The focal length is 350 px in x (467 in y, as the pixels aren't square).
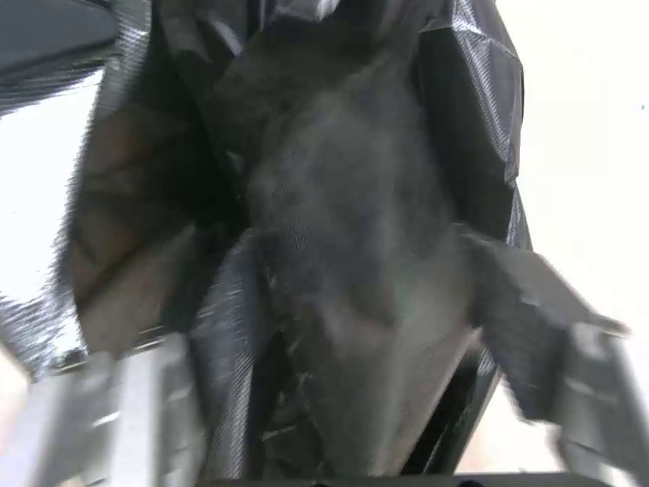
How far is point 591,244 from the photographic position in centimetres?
27.9

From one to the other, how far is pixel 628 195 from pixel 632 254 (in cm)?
3.8

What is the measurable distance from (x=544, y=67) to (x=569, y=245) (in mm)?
111

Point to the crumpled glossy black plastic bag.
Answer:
(354, 201)

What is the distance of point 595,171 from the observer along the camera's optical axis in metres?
0.266

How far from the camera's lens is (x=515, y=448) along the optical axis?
339 mm

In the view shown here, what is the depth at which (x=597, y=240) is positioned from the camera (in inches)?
10.94

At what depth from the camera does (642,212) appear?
0.267 metres

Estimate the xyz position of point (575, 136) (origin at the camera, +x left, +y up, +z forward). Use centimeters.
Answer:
(-19.4, 6.2, 26.3)

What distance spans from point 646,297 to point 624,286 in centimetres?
1.9

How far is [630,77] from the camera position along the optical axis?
0.247m

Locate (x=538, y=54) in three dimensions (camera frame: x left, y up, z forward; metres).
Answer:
(-0.161, 0.107, 0.255)

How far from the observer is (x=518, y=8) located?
0.815 ft

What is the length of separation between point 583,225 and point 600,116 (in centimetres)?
6.5

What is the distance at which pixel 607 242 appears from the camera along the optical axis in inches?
10.89
